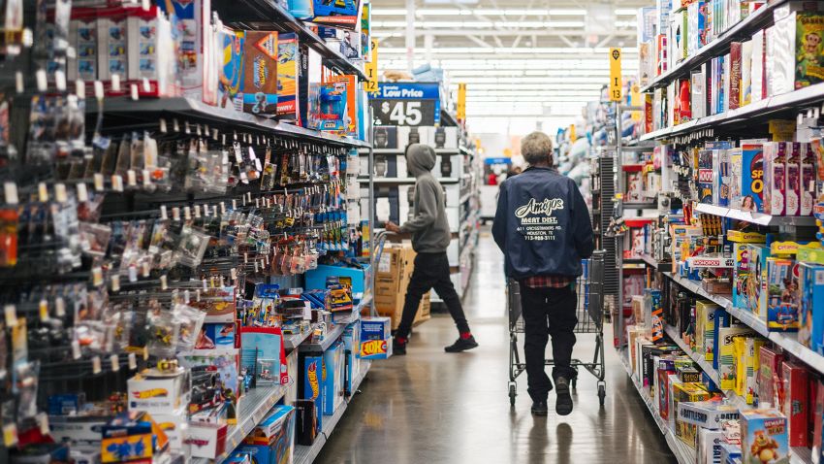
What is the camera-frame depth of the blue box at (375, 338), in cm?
672.7
